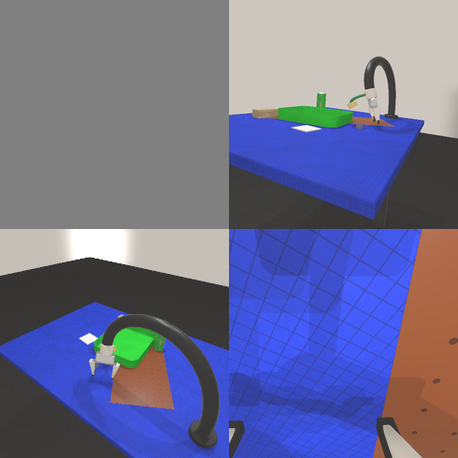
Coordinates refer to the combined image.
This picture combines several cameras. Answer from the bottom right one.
<question>Can you tell how far the spot at (341, 413) is from the camera?</question>
<answer>~15.1 cm</answer>
<question>How far are the spot at (283, 252) and the spot at (341, 413) from each other?</question>
<answer>~11.5 cm</answer>
<question>I'm trying to tell which is farther from the camera, the spot at (451, 427) or the spot at (283, 252).</question>
<answer>the spot at (451, 427)</answer>
